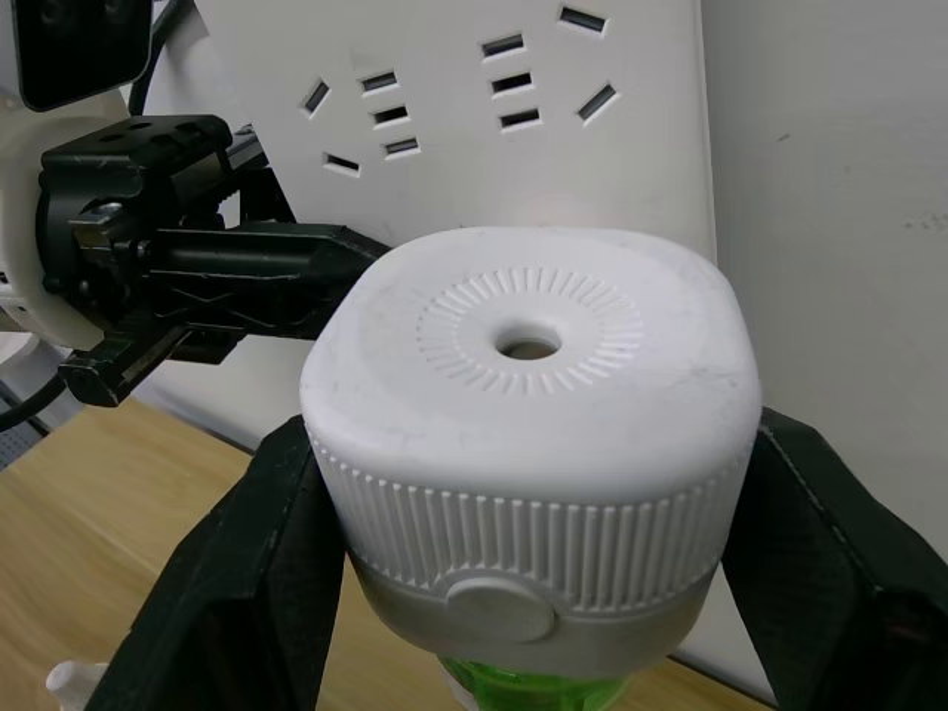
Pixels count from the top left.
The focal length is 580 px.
* **the white mosquito repellent heater at column 528, row 400 distance from viewpoint:** 0.066 m
* **width (the white mosquito repellent heater at column 528, row 400):** 0.050 m
* **the green liquid bottle at column 519, row 688 z distance from camera:** 0.087 m
